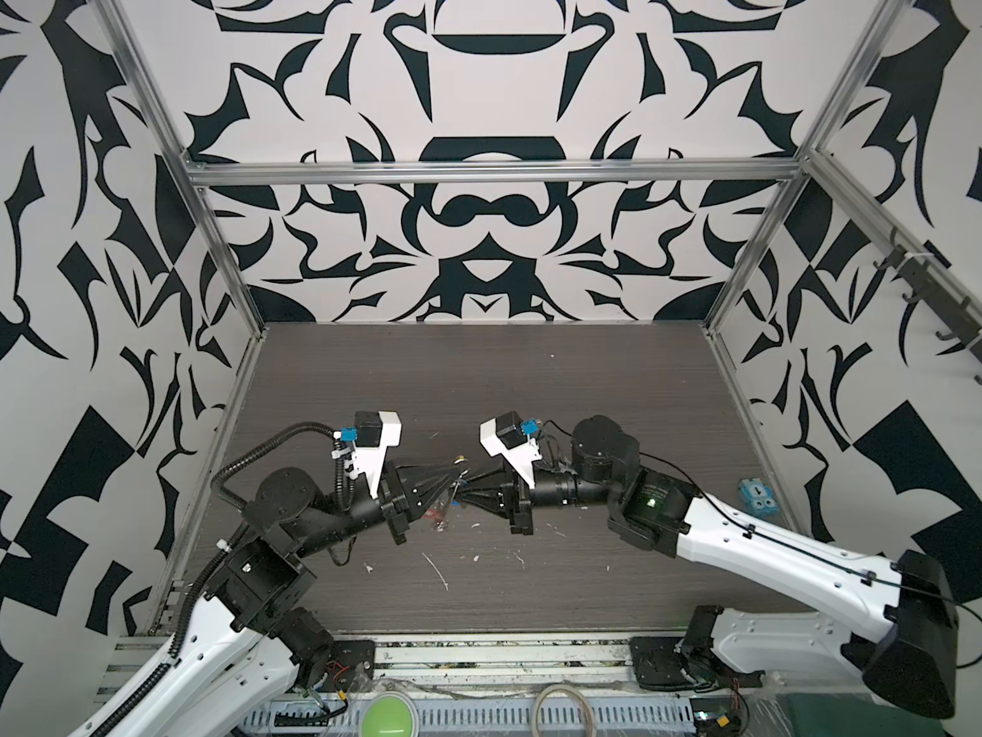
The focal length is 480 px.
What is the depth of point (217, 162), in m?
0.94
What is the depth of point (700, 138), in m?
0.92
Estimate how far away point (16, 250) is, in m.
0.60
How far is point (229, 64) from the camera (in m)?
0.81
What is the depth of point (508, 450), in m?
0.55
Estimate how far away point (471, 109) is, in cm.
87.2
